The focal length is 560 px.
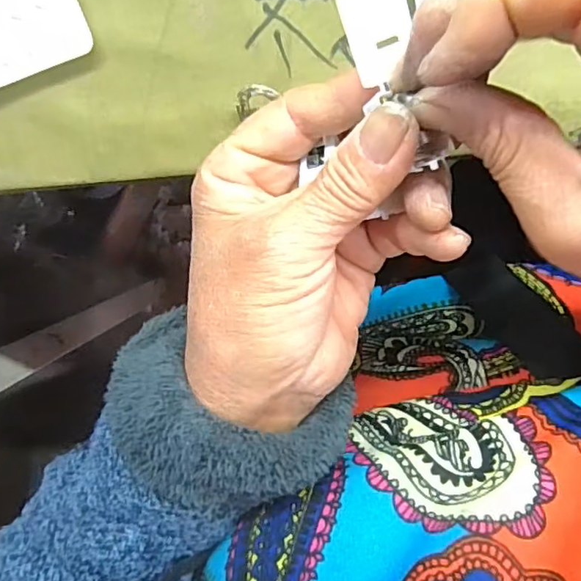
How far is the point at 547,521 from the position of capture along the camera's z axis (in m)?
0.193

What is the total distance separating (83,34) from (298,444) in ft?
0.614

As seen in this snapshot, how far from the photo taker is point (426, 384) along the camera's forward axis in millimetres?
283

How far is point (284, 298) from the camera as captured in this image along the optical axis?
0.566ft

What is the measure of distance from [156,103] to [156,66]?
0.015 meters

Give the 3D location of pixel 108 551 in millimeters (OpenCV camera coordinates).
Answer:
(-73, 105, 231)

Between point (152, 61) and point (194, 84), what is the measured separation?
0.020 meters

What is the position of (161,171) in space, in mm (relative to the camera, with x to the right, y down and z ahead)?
(-58, -55, 256)

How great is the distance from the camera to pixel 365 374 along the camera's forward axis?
1.001ft

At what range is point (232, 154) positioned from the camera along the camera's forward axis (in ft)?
0.632

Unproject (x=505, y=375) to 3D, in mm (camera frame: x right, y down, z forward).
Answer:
(105, 40, 272)

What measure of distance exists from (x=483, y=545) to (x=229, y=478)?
0.087m

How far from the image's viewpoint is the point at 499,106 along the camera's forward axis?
147 mm

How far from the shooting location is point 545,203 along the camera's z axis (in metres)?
0.146

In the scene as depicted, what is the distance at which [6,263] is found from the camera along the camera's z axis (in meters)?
1.036

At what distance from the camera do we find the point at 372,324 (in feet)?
1.178

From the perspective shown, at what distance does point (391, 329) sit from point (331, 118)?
0.192 meters
